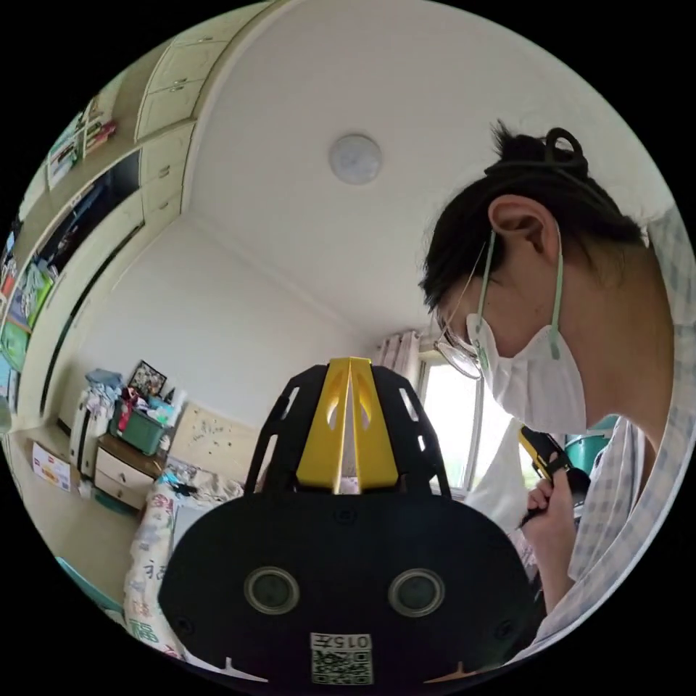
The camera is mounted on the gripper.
pixel (177, 327) camera distance (m)	1.54
depth to pixel (383, 280) (m)	2.08
distance from camera to pixel (352, 257) (m)	1.91
sensor-to-pixel (271, 291) distance (m)	2.27
